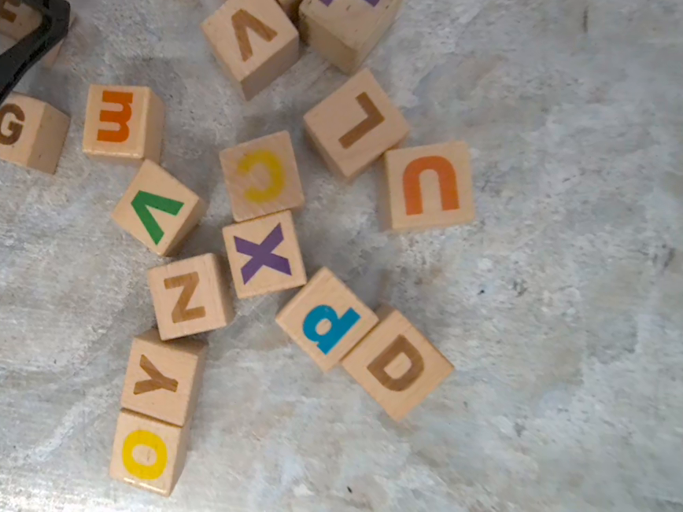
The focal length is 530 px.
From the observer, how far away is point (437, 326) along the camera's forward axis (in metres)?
0.254

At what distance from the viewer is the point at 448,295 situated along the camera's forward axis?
0.255m

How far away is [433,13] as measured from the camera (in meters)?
0.255

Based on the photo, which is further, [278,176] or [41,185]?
[41,185]

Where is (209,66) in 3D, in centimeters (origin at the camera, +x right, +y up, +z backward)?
(-6.3, 8.5, -24.7)

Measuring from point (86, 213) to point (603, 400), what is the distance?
0.782ft

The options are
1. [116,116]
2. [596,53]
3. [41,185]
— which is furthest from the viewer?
[596,53]

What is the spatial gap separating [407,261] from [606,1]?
125 mm

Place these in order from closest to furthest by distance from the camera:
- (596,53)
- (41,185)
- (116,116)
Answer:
(116,116) < (41,185) < (596,53)

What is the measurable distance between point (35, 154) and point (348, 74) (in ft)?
0.482

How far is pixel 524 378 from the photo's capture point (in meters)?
0.257

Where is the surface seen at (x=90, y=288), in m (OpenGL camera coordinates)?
(-0.124, -0.015, -0.242)

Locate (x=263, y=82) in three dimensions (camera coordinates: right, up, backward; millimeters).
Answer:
(-36, 73, -239)

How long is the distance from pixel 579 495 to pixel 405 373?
9.2cm

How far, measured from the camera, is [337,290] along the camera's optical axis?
22.2cm

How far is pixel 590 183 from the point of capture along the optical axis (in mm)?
259

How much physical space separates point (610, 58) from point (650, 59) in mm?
14

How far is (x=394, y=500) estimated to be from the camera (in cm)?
25.3

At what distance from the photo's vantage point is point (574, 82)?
259mm

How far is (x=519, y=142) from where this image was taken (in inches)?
10.14

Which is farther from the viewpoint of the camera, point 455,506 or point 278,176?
point 455,506

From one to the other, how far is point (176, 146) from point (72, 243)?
0.229 feet

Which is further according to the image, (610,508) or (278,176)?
(610,508)
